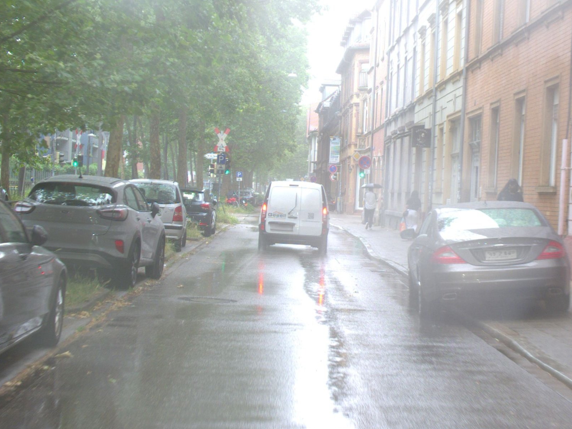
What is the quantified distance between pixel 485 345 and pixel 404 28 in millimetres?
42590

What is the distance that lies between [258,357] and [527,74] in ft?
52.1

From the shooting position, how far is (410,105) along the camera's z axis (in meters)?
50.2

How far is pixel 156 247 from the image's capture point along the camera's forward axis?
18.3 m

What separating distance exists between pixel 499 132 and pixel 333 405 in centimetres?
2052

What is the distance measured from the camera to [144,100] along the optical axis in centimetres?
1417

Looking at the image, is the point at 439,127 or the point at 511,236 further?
the point at 439,127

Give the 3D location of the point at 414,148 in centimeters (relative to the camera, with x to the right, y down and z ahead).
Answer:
(500, -254, 4775)

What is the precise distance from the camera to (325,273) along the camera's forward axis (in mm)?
30170

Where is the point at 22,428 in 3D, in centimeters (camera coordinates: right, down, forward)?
(-157, 127, 735)

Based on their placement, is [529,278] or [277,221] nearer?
[529,278]

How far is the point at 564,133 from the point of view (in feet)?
74.0

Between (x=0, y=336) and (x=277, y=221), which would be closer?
(x=0, y=336)

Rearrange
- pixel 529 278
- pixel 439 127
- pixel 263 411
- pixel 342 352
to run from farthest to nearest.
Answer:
1. pixel 439 127
2. pixel 529 278
3. pixel 342 352
4. pixel 263 411

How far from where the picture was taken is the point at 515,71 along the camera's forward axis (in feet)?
87.6

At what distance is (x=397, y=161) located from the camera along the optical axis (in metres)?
56.1

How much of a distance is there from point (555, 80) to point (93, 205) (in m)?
10.0

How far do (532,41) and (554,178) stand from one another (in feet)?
12.4

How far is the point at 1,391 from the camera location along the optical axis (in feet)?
29.2

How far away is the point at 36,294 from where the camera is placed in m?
7.58

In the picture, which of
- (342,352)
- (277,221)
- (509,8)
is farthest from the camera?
(277,221)

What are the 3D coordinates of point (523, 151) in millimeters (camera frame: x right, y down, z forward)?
(4950, -1307, 25559)

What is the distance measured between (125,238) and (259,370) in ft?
21.5
